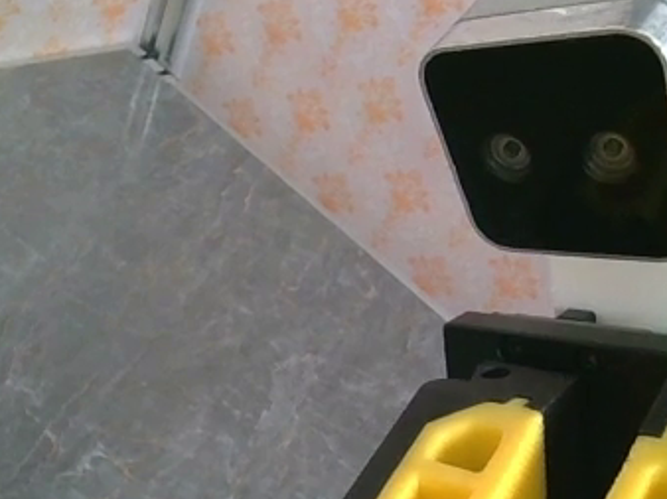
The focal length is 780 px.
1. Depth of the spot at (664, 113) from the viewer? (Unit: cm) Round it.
Roughly 11 cm from the viewpoint.
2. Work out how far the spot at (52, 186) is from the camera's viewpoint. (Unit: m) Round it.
0.66 m, roughly.
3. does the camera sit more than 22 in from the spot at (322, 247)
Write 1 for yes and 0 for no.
1
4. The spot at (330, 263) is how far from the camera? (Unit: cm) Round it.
Somewhere near 73 cm.
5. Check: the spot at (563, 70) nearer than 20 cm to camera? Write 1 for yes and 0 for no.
1
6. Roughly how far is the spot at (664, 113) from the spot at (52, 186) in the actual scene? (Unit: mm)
Straight line: 618 mm.
